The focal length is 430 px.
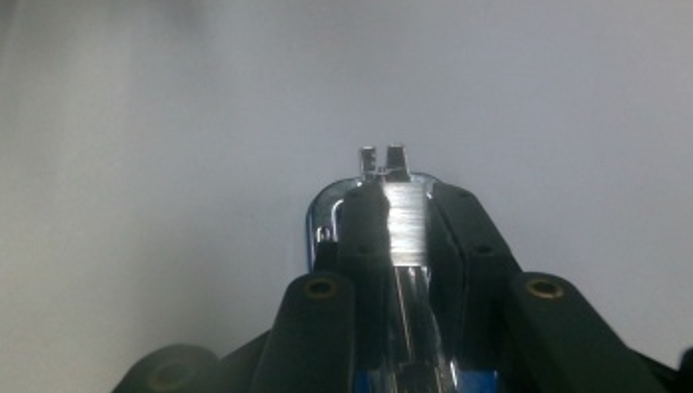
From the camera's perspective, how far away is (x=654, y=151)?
0.177 m

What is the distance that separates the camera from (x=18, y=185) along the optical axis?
0.188m

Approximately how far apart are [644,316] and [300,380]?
0.475 ft

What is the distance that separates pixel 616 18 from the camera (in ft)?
0.714

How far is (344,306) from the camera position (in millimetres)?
66

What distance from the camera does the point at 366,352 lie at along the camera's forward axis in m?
0.078

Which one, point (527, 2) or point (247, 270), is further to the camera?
point (527, 2)

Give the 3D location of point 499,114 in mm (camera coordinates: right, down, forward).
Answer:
(69, -37, 191)

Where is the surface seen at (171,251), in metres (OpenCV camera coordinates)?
(-0.067, 0.021, 0.169)

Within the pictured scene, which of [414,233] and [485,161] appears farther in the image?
[485,161]

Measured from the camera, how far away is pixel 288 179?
0.595ft

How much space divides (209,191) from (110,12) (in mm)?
137

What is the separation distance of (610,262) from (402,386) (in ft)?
0.378

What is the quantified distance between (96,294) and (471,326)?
0.145 meters

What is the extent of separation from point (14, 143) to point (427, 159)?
0.185 m

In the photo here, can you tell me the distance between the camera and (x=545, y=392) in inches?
2.07

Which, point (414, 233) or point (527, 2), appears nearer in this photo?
point (414, 233)

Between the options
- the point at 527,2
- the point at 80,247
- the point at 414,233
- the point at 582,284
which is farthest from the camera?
the point at 527,2

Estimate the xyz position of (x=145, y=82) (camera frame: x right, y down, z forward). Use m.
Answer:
(-0.097, -0.056, 0.213)

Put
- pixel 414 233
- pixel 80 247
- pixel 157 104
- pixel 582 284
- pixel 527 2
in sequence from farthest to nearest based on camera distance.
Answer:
1. pixel 527 2
2. pixel 157 104
3. pixel 80 247
4. pixel 582 284
5. pixel 414 233

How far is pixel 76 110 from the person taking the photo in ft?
0.681

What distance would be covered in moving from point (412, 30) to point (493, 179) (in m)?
0.095

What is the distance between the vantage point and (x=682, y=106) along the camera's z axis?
0.616 feet
